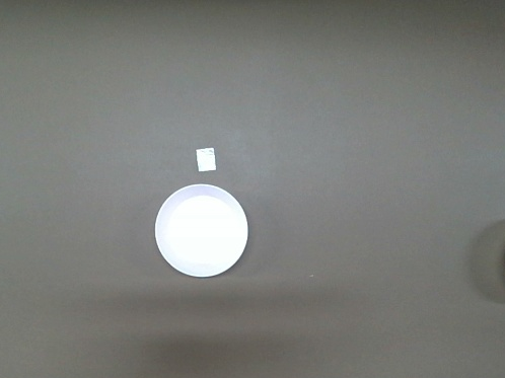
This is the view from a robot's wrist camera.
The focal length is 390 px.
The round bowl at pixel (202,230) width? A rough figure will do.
13 centimeters
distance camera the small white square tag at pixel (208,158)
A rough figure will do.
53 centimeters
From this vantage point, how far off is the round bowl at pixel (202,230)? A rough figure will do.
54 centimeters
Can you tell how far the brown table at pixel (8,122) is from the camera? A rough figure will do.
53 centimeters
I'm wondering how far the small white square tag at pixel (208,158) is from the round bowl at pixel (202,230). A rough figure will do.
10 centimeters
